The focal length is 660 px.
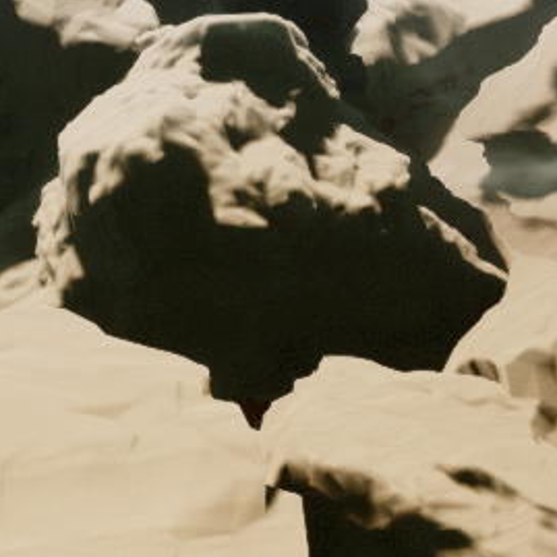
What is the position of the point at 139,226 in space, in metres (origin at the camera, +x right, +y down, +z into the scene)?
(-2.71, -0.90, 14.32)

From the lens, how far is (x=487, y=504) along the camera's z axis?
9758mm

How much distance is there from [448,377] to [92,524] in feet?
24.2

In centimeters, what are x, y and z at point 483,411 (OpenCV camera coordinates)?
(388, 251, 1188)

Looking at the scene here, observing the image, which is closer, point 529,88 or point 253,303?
point 253,303

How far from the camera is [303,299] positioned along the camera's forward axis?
61.0 ft

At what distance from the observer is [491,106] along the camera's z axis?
30360 millimetres

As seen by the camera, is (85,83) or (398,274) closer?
(398,274)

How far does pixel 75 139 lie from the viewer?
16.2 metres

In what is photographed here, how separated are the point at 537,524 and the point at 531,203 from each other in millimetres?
20477

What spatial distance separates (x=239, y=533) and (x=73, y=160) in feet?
32.6

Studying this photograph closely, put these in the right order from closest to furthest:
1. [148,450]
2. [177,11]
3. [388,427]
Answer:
[148,450], [388,427], [177,11]

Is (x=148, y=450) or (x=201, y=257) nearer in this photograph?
(x=148, y=450)

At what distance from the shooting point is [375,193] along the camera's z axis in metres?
16.9

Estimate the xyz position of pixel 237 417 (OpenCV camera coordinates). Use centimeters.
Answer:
(-57, 207, 960)

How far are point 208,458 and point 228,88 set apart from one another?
34.4 ft

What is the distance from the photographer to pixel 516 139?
96.2ft

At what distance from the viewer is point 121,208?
14353 mm

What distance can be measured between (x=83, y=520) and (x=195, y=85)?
11.6 metres

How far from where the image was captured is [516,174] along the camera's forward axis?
2973 centimetres

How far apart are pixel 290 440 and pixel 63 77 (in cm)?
1426

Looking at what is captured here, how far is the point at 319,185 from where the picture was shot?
53.9 ft

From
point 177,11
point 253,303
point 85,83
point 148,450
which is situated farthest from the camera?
point 177,11
